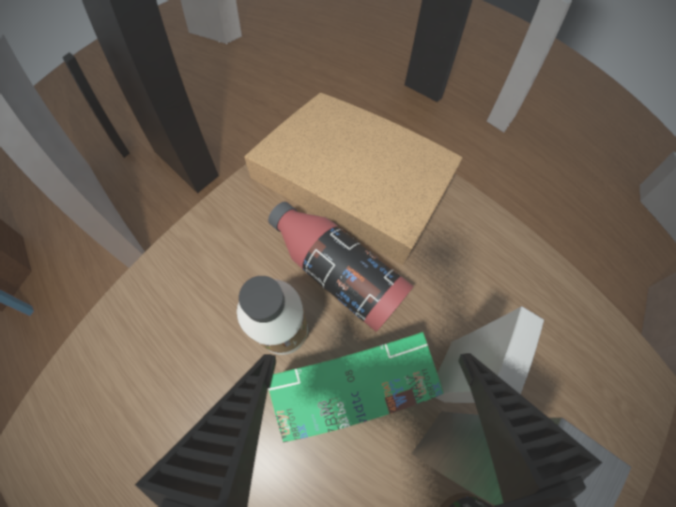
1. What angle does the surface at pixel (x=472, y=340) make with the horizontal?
90°
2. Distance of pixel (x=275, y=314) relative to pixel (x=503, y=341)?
151 millimeters
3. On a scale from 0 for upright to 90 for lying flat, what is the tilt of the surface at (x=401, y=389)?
90°
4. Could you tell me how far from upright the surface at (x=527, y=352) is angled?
90°
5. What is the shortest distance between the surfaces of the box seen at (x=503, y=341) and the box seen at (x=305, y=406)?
6 millimeters
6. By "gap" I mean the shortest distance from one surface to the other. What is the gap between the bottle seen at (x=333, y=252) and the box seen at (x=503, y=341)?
67 millimeters
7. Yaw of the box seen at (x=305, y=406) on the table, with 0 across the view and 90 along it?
16°
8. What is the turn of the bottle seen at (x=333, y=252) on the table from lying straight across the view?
42°
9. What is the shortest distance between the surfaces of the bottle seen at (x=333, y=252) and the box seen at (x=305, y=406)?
17 millimeters
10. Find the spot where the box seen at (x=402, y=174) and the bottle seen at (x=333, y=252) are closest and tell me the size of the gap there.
14 millimeters
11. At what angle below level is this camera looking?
64°
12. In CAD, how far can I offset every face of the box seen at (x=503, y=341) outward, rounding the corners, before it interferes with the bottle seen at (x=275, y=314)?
130 millimeters
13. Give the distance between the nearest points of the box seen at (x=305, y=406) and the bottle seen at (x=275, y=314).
21 millimeters
